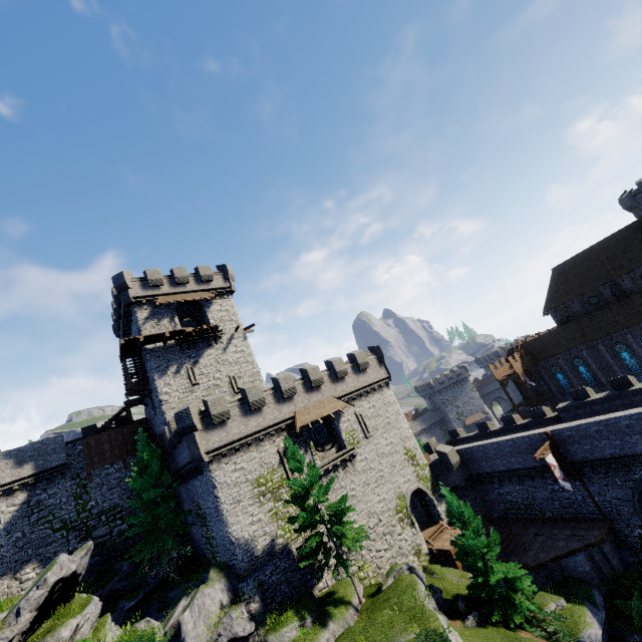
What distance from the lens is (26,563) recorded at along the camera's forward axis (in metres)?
25.0

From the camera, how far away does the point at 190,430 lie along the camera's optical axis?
22.5m

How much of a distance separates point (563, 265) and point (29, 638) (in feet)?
215

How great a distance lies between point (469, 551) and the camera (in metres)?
20.5

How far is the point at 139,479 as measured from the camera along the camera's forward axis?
25406 mm

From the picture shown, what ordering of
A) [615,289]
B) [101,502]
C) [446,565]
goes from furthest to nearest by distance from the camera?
[615,289], [101,502], [446,565]

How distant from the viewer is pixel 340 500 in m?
21.1

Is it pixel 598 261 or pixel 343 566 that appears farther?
pixel 598 261

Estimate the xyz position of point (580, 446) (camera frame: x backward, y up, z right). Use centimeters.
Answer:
(-2433, -954, 1965)

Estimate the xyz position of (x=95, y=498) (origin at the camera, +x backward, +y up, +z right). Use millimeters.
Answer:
(-28656, -15806, -20104)

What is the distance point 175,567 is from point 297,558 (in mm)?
10988

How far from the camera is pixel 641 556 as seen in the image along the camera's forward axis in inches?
904

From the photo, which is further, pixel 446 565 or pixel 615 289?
pixel 615 289

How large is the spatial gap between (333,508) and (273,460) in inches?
239

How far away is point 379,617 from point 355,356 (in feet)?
63.8

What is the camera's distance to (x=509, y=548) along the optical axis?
82.4 ft

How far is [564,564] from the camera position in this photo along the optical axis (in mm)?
22359

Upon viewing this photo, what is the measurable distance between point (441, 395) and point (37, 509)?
246 ft

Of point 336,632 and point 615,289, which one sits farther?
point 615,289

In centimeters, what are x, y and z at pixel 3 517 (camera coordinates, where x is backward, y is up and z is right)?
(-2550, -1558, -2522)

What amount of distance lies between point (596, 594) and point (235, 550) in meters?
23.0

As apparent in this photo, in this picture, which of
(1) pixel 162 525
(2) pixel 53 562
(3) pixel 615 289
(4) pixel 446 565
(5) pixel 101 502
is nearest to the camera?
(2) pixel 53 562

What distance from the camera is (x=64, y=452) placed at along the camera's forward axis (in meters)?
28.7
